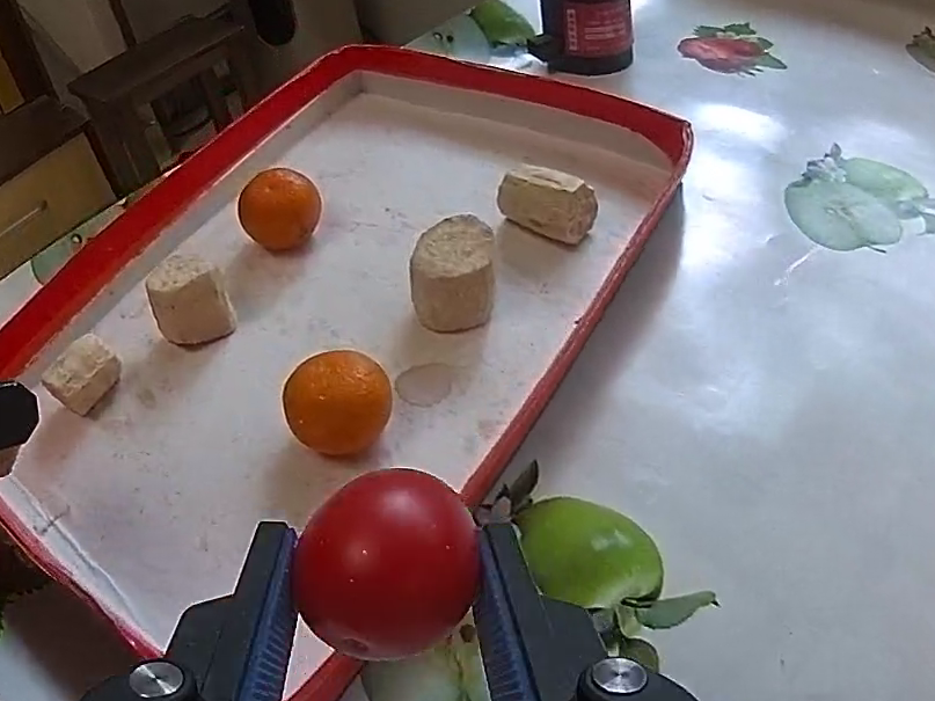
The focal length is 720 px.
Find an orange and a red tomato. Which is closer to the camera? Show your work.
Orange: at (338, 395), depth: about 22.0 cm
Red tomato: at (384, 574), depth: about 10.2 cm
Compare the depths: 10.2 < 22.0
Answer: red tomato
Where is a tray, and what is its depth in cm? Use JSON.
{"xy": [139, 501], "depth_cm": 23.9}
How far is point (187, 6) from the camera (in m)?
1.99
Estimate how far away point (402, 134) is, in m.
0.36
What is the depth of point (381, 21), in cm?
212.7
